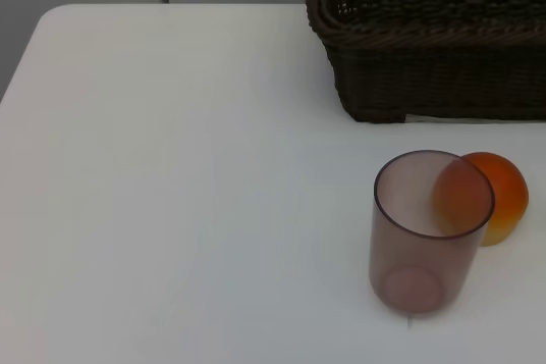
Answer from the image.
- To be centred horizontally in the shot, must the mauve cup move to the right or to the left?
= left
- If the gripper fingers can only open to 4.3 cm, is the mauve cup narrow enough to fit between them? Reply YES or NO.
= NO
